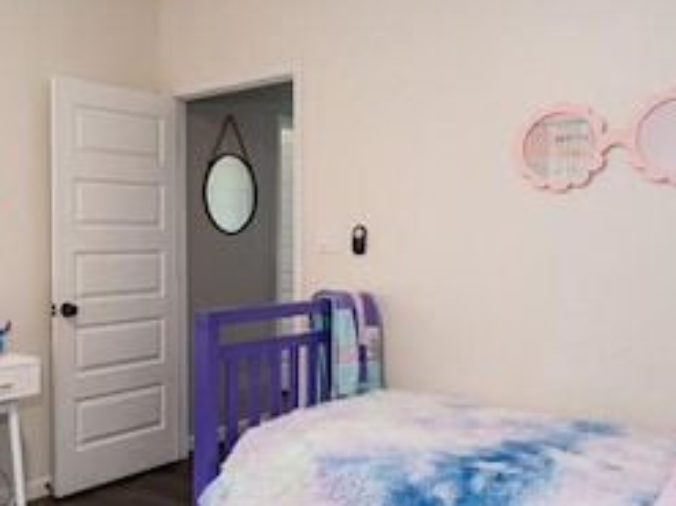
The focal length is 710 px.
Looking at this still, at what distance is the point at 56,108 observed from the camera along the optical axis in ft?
10.5

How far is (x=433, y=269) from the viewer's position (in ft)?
10.3

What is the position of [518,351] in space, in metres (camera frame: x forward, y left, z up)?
(2.97, -0.66, -0.38)

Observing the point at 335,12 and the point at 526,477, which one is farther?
the point at 335,12

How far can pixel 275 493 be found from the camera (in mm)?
2191

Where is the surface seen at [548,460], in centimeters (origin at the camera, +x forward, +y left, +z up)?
(217, -56, -59)

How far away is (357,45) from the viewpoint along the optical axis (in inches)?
131

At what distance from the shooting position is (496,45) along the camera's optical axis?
2996 mm

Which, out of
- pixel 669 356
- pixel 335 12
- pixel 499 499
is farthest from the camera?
pixel 335 12

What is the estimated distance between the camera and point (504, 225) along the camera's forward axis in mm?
2992

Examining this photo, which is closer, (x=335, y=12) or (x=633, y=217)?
(x=633, y=217)

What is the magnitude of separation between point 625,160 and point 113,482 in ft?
8.98

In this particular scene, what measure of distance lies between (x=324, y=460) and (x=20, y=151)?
2.07 meters

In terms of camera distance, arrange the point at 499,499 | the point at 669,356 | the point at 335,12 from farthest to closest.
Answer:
the point at 335,12
the point at 669,356
the point at 499,499

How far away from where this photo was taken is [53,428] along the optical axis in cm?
328

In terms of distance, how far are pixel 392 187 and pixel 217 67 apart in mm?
1240

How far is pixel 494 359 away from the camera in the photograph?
9.91 ft

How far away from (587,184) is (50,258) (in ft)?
7.69

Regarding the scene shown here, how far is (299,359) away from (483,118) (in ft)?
4.02

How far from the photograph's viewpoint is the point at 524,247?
116 inches

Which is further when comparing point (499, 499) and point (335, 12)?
point (335, 12)

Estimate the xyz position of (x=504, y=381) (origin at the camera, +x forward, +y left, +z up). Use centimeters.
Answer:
(299, -61, -51)

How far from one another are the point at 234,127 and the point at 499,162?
2.31m
